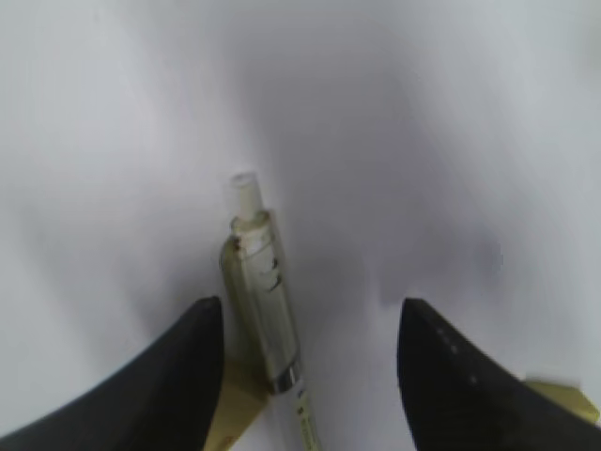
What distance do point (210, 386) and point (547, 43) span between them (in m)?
0.118

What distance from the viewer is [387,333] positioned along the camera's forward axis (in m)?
0.142

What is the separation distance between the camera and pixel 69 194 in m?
0.118

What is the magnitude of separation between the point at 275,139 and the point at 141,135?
1.31 inches

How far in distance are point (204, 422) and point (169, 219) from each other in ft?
0.165

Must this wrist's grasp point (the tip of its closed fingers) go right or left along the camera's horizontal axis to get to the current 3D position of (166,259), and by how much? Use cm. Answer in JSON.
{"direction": "left", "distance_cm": 3.9}

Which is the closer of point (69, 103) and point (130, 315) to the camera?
point (69, 103)

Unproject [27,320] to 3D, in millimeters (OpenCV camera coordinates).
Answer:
(-75, 31, 128)

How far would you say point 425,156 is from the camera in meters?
0.125

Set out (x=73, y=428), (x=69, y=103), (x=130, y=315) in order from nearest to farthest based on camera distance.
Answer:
(x=73, y=428) → (x=69, y=103) → (x=130, y=315)

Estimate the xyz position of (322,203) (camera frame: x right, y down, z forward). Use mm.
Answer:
(6, -2, 126)

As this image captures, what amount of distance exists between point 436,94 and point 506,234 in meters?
0.047

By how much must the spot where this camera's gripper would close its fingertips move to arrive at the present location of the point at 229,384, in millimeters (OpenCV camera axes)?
(-22, 18, 11)

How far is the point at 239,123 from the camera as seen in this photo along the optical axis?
11.6 centimetres

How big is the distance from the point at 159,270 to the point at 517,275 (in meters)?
0.105

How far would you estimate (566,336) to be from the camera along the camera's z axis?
0.150 metres

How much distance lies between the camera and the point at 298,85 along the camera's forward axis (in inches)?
4.52

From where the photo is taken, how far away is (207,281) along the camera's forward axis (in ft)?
0.426

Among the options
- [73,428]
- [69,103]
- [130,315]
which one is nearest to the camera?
[73,428]

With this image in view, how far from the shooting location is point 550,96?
0.403 ft

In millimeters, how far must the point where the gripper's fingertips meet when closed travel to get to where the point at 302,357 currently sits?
25

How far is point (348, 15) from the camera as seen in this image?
4.36 inches

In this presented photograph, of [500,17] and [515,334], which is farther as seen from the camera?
[515,334]

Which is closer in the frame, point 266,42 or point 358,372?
point 266,42

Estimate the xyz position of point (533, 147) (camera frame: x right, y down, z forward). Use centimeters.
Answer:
(6.4, -1.7, 12.7)

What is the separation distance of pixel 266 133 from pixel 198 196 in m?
0.024

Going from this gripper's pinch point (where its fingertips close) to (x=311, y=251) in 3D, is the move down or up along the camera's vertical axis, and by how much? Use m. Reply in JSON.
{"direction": "up", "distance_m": 0.020}
